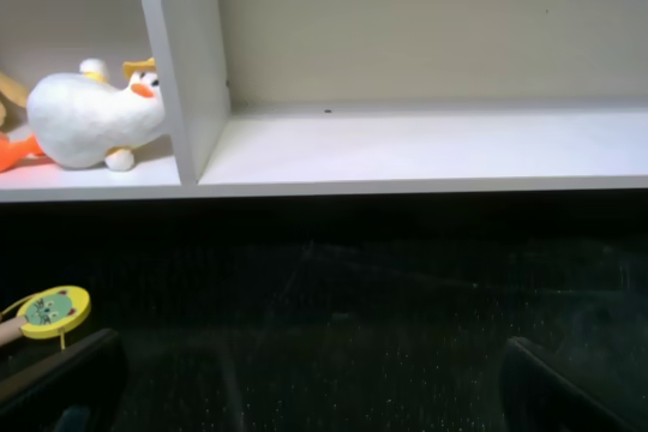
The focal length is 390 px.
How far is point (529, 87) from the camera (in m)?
0.45
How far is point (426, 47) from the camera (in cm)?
42.7
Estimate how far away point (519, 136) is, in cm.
37.5
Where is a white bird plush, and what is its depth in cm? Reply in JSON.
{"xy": [94, 120], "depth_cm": 31.1}
